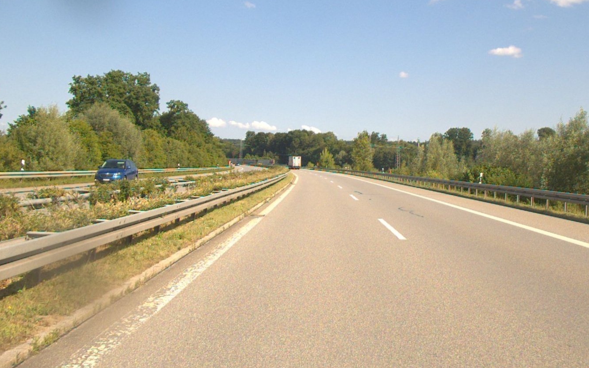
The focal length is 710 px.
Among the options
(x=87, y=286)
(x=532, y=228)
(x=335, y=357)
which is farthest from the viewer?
(x=532, y=228)

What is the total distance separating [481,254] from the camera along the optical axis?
1241 cm

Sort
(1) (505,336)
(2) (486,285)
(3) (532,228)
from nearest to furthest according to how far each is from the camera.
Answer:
1. (1) (505,336)
2. (2) (486,285)
3. (3) (532,228)

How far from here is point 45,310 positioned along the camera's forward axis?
22.7 ft

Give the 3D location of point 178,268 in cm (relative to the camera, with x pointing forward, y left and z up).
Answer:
(1085, 174, -120)

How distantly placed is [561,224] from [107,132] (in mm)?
55536

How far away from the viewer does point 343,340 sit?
6.36 m

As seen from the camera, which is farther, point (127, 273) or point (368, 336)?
point (127, 273)

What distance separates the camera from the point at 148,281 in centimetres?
947

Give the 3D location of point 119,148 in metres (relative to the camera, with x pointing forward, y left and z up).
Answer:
(68.80, 16.58, 3.23)

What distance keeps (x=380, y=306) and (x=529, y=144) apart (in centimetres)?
4615

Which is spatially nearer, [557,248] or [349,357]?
[349,357]

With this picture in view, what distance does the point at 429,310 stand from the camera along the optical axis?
774cm

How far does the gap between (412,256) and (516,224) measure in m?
7.91

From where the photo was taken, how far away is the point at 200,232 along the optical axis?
1482 cm

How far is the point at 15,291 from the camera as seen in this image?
7665 mm

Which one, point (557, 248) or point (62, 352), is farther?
point (557, 248)

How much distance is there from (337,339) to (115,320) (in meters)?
2.23

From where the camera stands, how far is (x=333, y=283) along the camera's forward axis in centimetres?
938

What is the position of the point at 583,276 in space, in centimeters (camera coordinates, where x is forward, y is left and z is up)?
(1005, -417, -127)

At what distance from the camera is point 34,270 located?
7265 millimetres

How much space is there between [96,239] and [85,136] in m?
54.6

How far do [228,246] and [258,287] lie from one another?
4.49 meters
